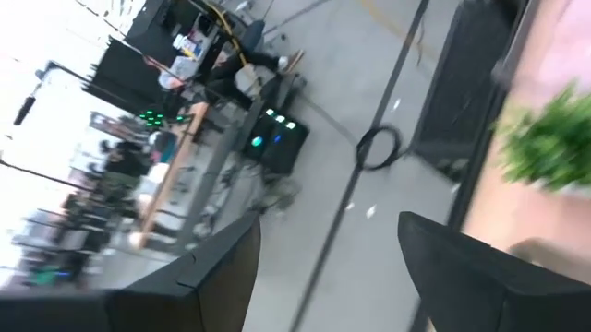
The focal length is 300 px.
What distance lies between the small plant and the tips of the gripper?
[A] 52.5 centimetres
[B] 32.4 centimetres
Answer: B
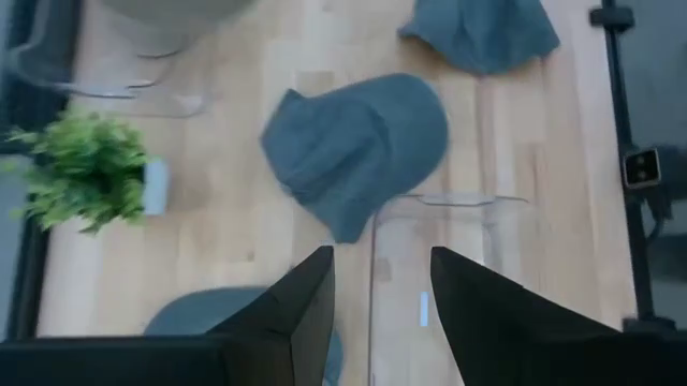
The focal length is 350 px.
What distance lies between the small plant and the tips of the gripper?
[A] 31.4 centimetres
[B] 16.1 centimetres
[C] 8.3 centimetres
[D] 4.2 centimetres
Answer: A
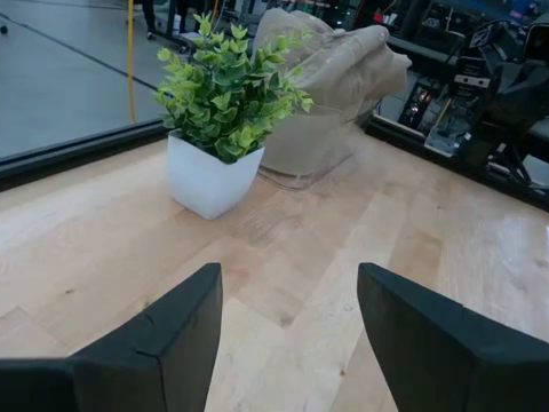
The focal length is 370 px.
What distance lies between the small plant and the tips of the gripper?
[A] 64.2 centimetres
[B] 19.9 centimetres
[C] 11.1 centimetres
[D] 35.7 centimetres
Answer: B
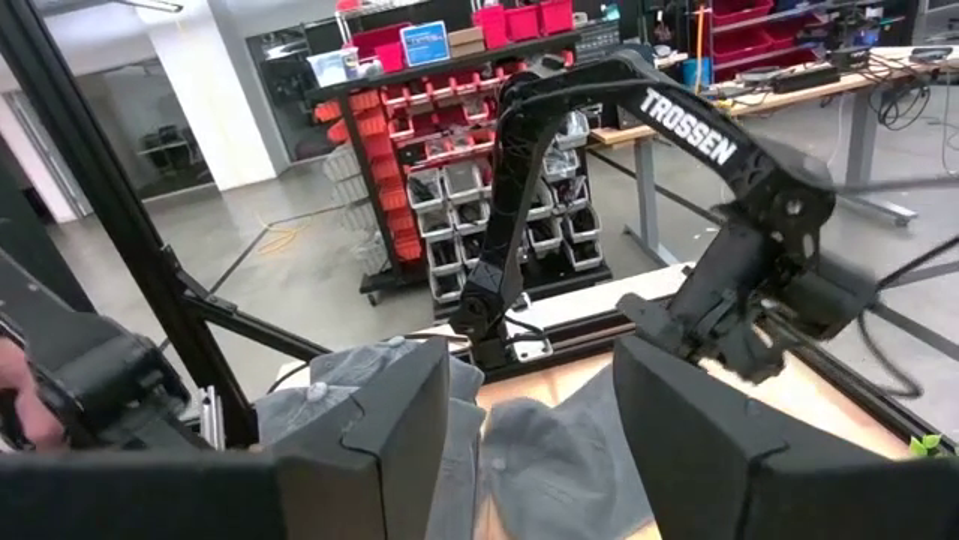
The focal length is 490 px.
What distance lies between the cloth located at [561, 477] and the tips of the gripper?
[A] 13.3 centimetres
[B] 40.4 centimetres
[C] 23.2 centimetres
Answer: B
